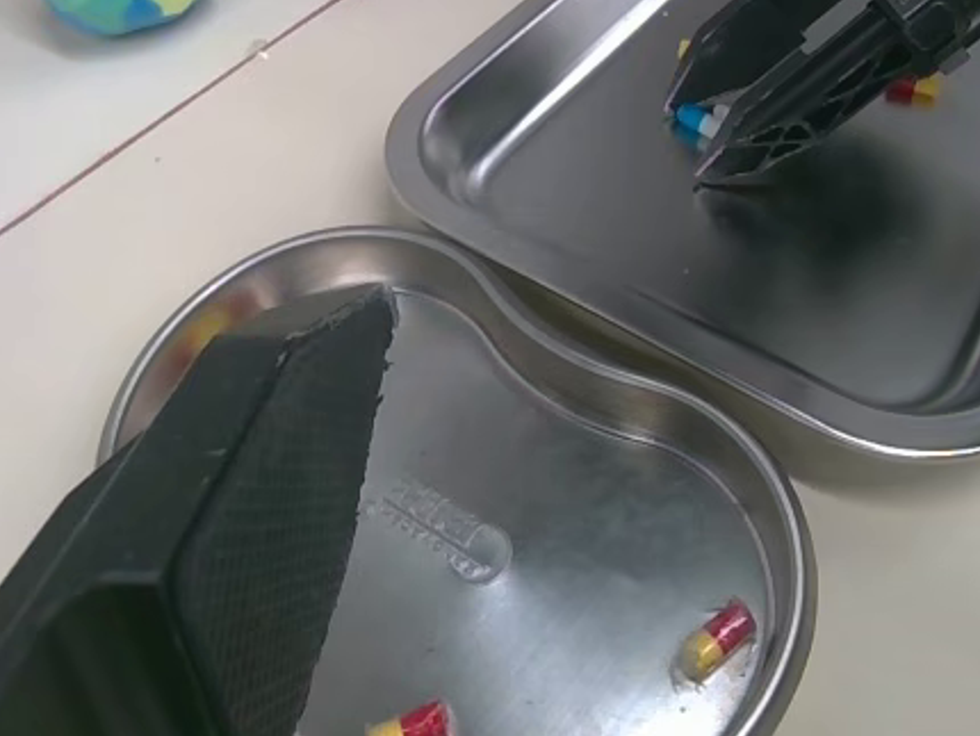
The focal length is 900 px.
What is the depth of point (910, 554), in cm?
20.0
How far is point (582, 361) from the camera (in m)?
0.224
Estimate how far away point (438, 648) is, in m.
0.197
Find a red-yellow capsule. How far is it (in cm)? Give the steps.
Position in the image: (728, 630)
Opposite edges: (682, 671), (749, 612)
Span in pixels = √((749 - 682)² + (671 - 612)²) = 89 px
Physical span ≈ 1.8 cm
Depth = focal length × physical span / span in pixels = 900 × 1.8 / 89 = 18.2 cm
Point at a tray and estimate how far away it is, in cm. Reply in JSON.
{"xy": [566, 513], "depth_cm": 21.5}
